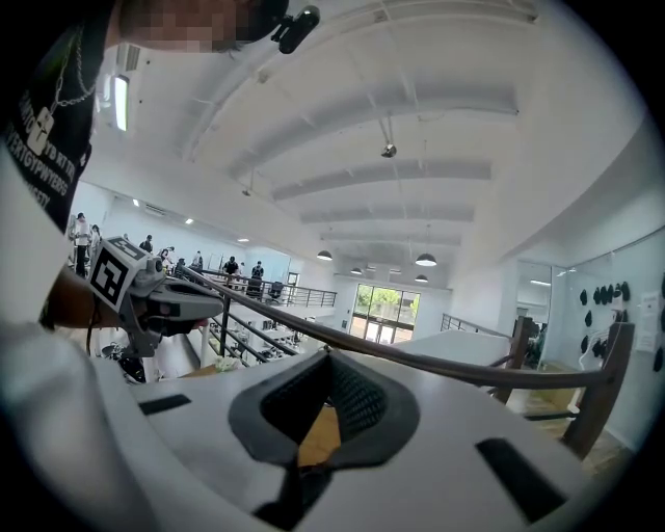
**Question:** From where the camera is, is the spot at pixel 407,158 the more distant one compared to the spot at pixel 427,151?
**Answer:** Yep

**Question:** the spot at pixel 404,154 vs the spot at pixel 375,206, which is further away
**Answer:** The spot at pixel 375,206

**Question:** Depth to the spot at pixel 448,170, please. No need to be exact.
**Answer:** 7 feet

